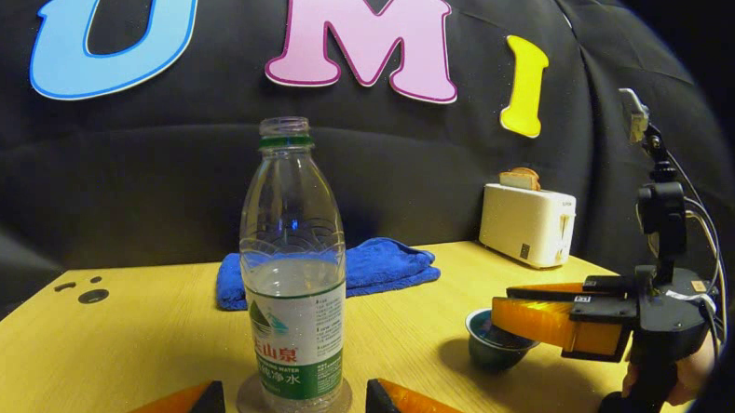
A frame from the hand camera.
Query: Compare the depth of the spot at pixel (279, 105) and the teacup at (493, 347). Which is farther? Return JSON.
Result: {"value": "spot at pixel (279, 105)"}
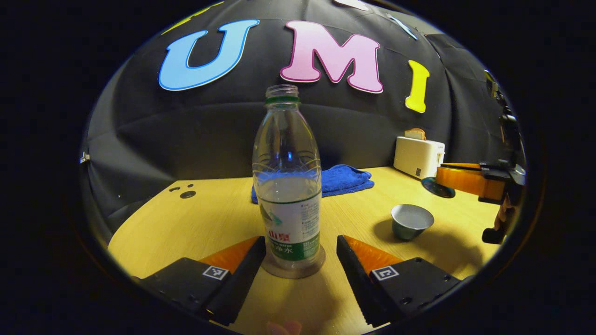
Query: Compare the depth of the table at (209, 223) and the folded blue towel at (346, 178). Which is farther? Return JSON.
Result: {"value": "folded blue towel"}
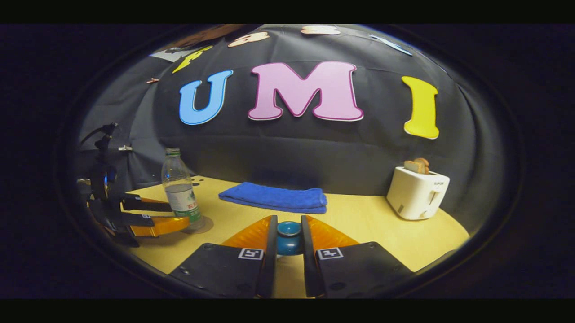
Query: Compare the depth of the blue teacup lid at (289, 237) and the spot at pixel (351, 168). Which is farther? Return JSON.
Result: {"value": "spot at pixel (351, 168)"}
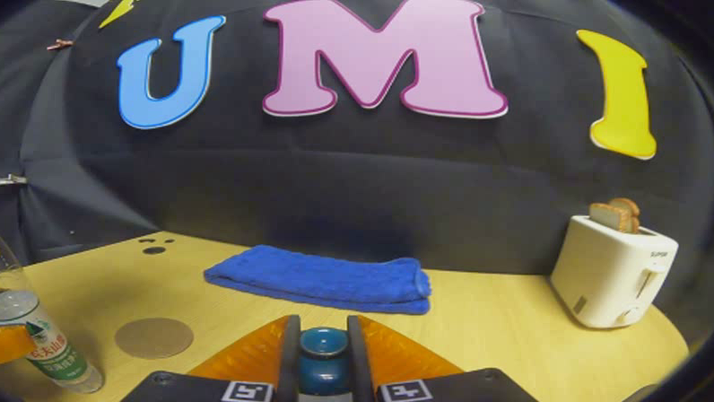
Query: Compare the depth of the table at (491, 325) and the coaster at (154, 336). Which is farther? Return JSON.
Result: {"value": "table"}
